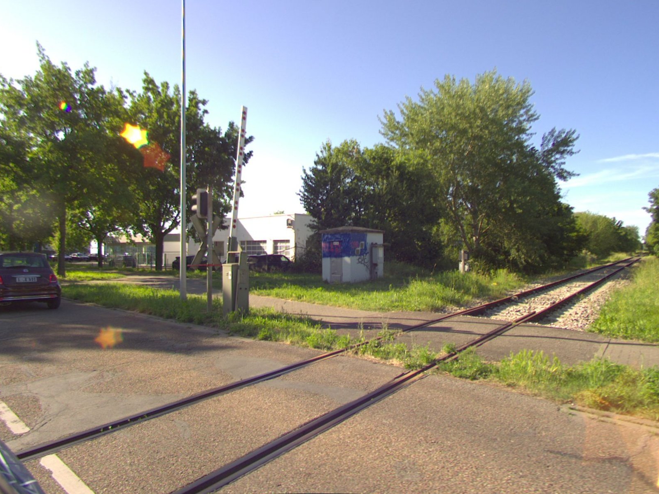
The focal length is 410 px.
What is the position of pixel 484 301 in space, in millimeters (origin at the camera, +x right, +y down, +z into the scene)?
(5025, 1715, 13434)

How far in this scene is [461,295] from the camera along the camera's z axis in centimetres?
1356

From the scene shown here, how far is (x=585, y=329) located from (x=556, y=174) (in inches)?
1338

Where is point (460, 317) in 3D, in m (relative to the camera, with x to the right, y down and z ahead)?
(3.07, 1.61, 9.70)

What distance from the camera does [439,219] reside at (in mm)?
30695

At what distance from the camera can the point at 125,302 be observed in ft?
37.9

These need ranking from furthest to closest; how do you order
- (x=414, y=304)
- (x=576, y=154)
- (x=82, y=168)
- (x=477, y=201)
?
1. (x=576, y=154)
2. (x=477, y=201)
3. (x=82, y=168)
4. (x=414, y=304)

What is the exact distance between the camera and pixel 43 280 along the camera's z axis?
30.5ft

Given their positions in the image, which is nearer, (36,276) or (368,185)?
(36,276)

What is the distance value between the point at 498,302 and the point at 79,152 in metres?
20.3

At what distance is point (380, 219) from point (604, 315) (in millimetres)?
17467

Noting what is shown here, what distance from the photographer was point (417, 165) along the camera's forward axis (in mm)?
29717

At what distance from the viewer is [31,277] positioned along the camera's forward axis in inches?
364

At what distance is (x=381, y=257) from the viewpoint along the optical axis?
1951cm

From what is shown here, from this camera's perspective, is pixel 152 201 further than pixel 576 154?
No

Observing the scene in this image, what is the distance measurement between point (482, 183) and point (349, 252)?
21.6m

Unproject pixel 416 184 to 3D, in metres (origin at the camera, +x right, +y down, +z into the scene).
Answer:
(6.13, -4.28, 29.04)

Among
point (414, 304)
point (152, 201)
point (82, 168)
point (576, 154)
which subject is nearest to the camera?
point (414, 304)

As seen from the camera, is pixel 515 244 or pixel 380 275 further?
pixel 515 244

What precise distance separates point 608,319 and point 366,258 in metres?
11.3

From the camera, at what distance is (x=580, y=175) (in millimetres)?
36215

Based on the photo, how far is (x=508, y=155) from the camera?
39.8 m

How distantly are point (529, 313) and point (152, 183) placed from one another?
830 inches
